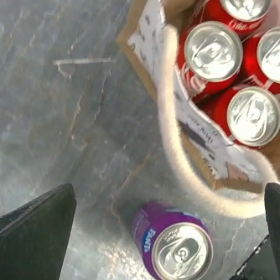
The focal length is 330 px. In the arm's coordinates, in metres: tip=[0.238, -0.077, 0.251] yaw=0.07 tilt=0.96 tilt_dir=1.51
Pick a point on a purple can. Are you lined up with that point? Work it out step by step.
Purple can: at (179, 245)
Spot straight below the gripper: (131, 177)
Offset right in the image ~ 0.033 m
Offset up in the image ~ -0.055 m
Image right, in the arm's axes = (cos(yaw), sin(yaw)) = (cos(0.07), sin(0.07)) = (0.998, 0.070)
Image up, in the arm's axes = (-sin(yaw), cos(yaw)) = (-0.070, 0.998)
Move = offset right * image right + offset up * image up = 0.033 * (0.998, 0.070) + (-0.055) * (-0.070, 0.998) = (0.037, -0.053) m
New position = tip + move = (0.238, -0.077) + (0.037, -0.053) = (0.275, -0.130) m
Length of the move = sqrt(0.037**2 + (-0.053)**2) = 0.065 m
Lined up (within 0.02 m)? 0.065 >= 0.02, so no
